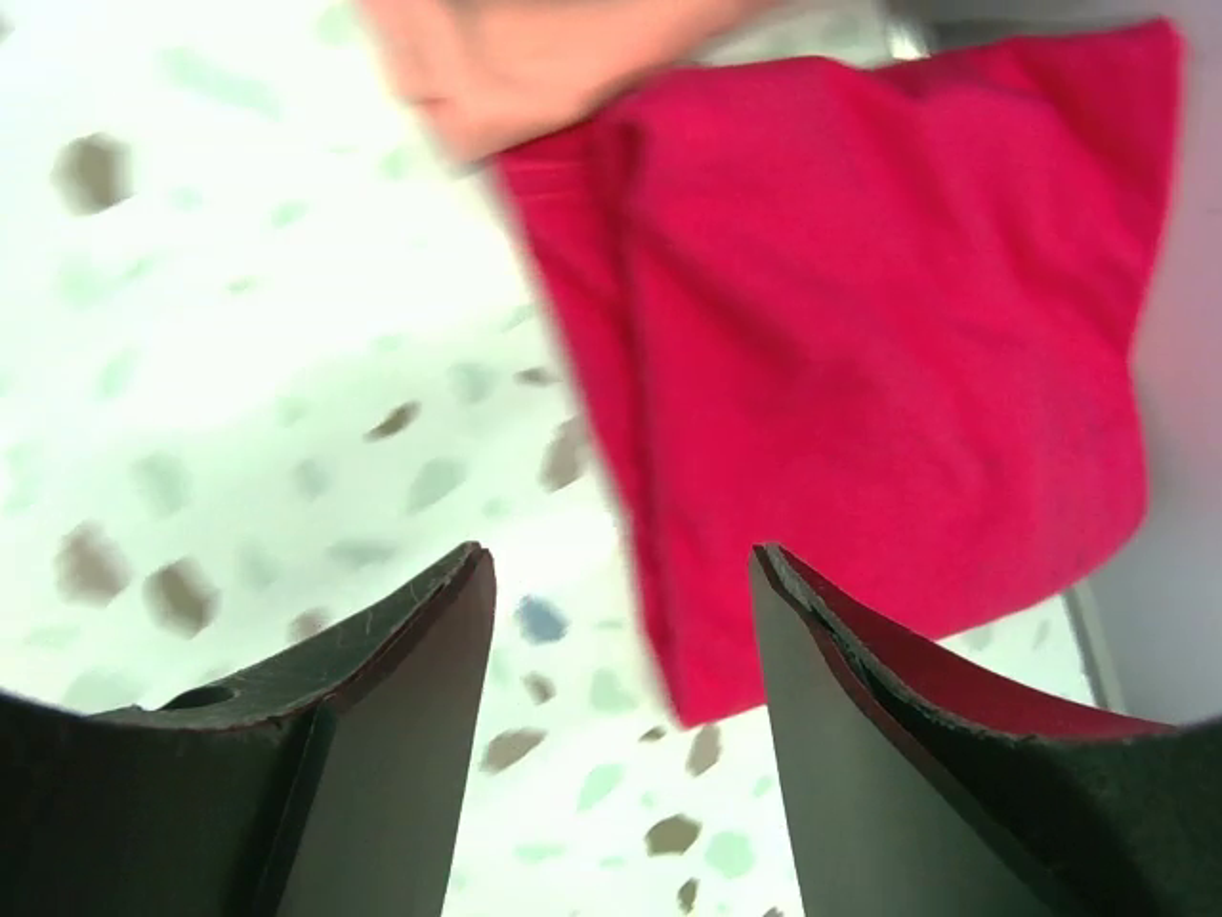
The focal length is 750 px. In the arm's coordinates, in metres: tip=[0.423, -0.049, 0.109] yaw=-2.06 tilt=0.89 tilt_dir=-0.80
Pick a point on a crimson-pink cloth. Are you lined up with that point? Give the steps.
Crimson-pink cloth: at (846, 291)
Where the gripper would land if it went straight down: (516, 515)
Gap right in the picture ≈ 0.106 m
Gap up in the picture ≈ 0.073 m
Picture right, in the arm's axes = (cos(yaw), sin(yaw)) = (cos(-2.06), sin(-2.06)) = (-0.470, -0.883)
Picture up, in the arm's axes = (-sin(yaw), cos(yaw)) = (0.883, -0.470)
Move = gap right × picture right + gap up × picture up = 0.106 × (-0.470, -0.883) + 0.073 × (0.883, -0.470) = (0.015, -0.128) m
Target = tip + move = (0.423, -0.049) + (0.015, -0.128) = (0.438, -0.177) m
Distance to move = √(0.015² + (-0.128)²) = 0.129 m
Lined up (within 0.02 m)? 0.129 ≥ 0.02, so no
